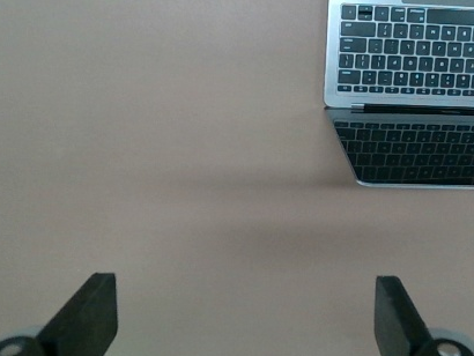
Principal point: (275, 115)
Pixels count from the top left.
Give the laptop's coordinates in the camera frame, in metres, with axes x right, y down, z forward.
(0.208, -0.107, 0.518)

